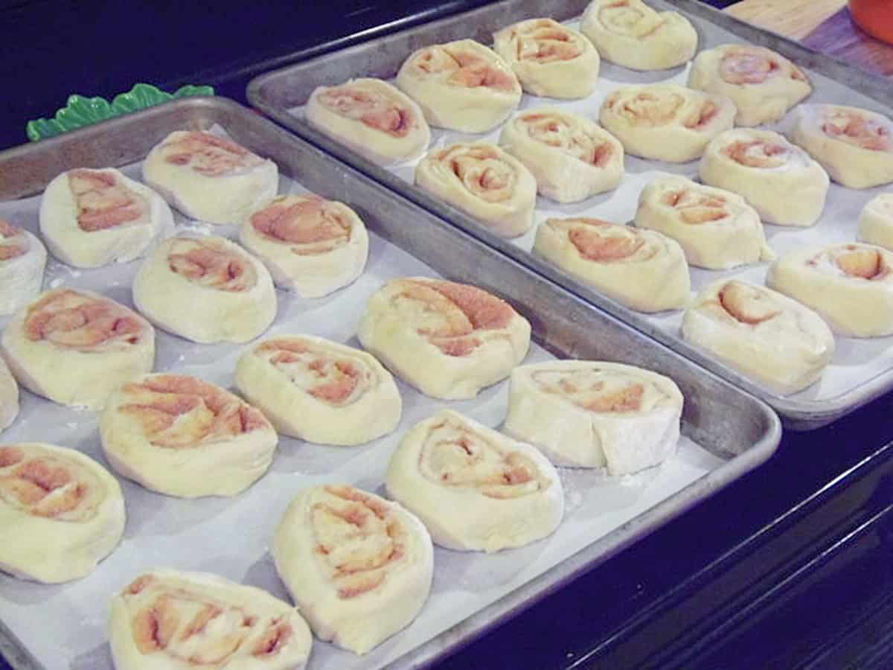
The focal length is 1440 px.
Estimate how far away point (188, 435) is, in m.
0.613
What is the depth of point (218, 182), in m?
0.820
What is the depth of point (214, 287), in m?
0.712
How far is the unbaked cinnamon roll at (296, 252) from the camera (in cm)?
77.2
